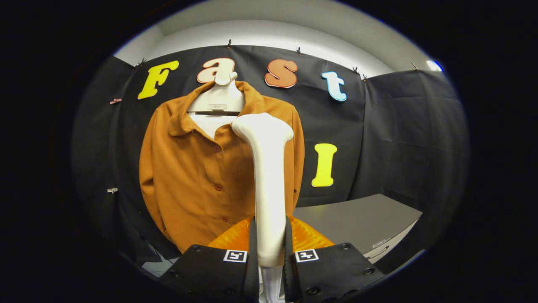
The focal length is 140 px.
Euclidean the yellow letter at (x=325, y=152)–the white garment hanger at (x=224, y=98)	681 mm
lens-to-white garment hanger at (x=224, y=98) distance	295 mm
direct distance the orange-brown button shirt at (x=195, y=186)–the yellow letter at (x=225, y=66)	779 mm
